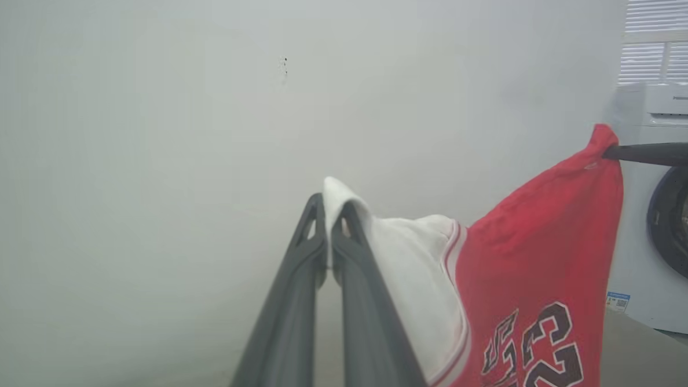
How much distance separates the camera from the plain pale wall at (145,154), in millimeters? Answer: I'd say 518 millimeters.
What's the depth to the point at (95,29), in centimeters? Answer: 45.2 centimeters from the camera.
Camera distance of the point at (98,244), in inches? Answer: Close to 20.6 inches.
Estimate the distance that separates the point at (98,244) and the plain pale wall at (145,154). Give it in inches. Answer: 7.6 inches
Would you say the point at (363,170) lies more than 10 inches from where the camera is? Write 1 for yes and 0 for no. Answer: 1
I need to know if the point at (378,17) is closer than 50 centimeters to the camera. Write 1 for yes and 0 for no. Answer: 0
